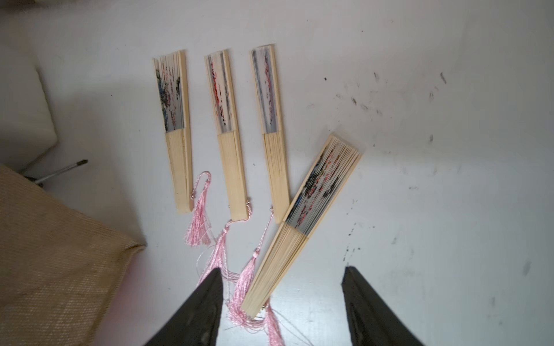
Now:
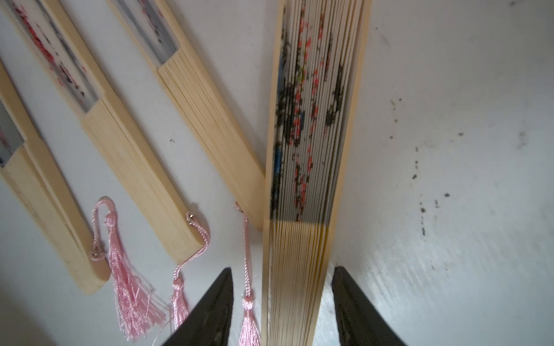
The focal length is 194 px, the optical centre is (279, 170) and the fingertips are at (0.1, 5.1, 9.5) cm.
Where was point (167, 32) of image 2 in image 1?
[275, 122]
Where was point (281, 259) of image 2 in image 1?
[281, 241]
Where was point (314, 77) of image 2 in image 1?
[326, 176]
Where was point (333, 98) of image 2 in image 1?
[330, 187]
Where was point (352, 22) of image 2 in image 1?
[348, 165]
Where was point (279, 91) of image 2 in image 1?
[310, 174]
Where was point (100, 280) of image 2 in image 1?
[189, 209]
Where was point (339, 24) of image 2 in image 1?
[343, 163]
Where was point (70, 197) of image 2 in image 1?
[191, 163]
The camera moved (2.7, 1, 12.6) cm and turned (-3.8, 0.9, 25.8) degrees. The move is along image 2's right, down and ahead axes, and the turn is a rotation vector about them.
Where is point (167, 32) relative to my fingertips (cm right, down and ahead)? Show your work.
In image 1: (275, 122)
Lens distortion: small
With the camera's turn undone = (275, 122) rotated by (3.8, -0.9, -25.8) degrees = (248, 116)
Disparity in y = 116 - 32 = 84 px
Pixels from centre = 116 - 170 = -54 px
Depth = (focal length * move down - pixels from centre * move ahead) / disparity = (194 * 1 - (-54) * 12.6) / 84 = (194 - (-680.4)) / 84 = 874.4 / 84 = 10.4 cm
Right of the camera ~ -6.0 cm
Down from the camera ~ -6.9 cm
From the fingertips = (right, down, depth) - fingertips = (-6.0, -6.9, 10.4) - (0.1, 5.1, 9.5) = (-6.1, -12.0, 0.9) cm
Would closing now pinch that exact spot? no
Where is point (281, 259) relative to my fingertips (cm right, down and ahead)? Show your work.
In image 1: (281, 241)
Lens distortion: small, but non-square pixels can throw off triangulation
Depth ~ 10.2 cm
Right of the camera ~ 0.1 cm
Down from the camera ~ 4.4 cm
From the fingertips = (right, down, depth) - fingertips = (0.1, 4.4, 10.2) - (0.1, 5.1, 9.5) = (0.0, -0.7, 0.7) cm
Would closing now pinch that exact spot? maybe
